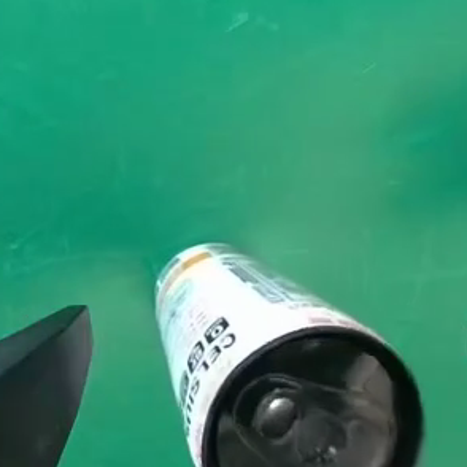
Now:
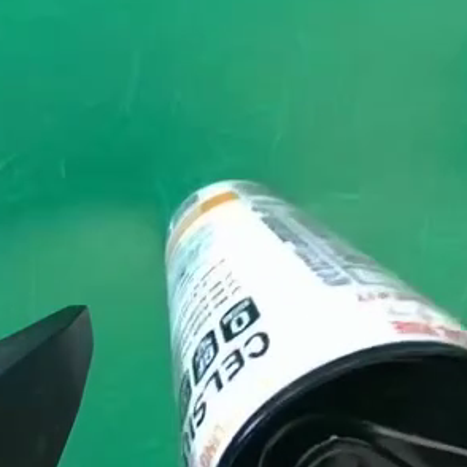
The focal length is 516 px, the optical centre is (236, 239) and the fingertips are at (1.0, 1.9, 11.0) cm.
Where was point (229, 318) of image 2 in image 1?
[210, 331]
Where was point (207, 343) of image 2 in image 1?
[196, 349]
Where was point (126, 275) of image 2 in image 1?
[123, 328]
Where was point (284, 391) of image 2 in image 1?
[246, 358]
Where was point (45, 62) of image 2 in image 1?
[50, 161]
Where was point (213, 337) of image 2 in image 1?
[200, 344]
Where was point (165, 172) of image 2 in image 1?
[151, 241]
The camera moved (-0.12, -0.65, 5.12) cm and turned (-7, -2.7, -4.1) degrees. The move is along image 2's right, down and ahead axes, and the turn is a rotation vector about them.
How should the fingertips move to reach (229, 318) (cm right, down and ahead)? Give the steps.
Match in image 1: (210, 331)
Lens distortion: small
Corrected for the turn = (210, 331) rotated by (7, 2.7, 4.1) degrees = (230, 266)
Parallax in y = 266 − 318 = -52 px
Pixels from centre = 266 − 239 = 27 px
Depth = (focal length × move down − pixels from centre × move ahead) ÷ parallax = (516 × (-0.65) − 27 × 5.12) ÷ (-52) = (-335.4 − 138.24) ÷ (-52) = -473.64 ÷ (-52) = 9.1 cm
Right of the camera = (x − centre x) × depth ÷ focal length = (229 − 236) × 9.1 ÷ 516 = -0.1 cm
Down from the camera = (y − centre y) × depth ÷ focal length = (318 − 239) × 9.1 ÷ 516 = 1.4 cm
From the fingertips = (right, down, depth) − fingertips = (-0.1, 1.4, 9.1) − (1.0, 1.9, 11.0) = (-1.1, -0.5, -1.9) cm
If I closed now, would that point be between the fingertips? maybe
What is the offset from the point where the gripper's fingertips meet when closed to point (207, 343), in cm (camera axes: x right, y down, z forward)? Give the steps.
Match in image 1: (196, 349)
Lens distortion: small
Corrected for the turn = (196, 349) rotated by (7, 2.7, 4.1) degrees = (216, 282)
Parallax in y = 282 − 343 = -61 px
Pixels from centre = 282 − 239 = 43 px
Depth = (focal length × move down − pixels from centre × move ahead) ÷ parallax = (516 × (-0.65) − 43 × 5.12) ÷ (-61) = (-335.4 − 220.16) ÷ (-61) = -555.56 ÷ (-61) = 9.1 cm
Right of the camera = (x − centre x) × depth ÷ focal length = (207 − 236) × 9.1 ÷ 516 = -0.5 cm
Down from the camera = (y − centre y) × depth ÷ focal length = (343 − 239) × 9.1 ÷ 516 = 1.8 cm
From the fingertips = (right, down, depth) − fingertips = (-0.5, 1.8, 9.1) − (1.0, 1.9, 11.0) = (-1.5, -0.1, -1.9) cm
If I closed now, would that point be between the fingertips? yes
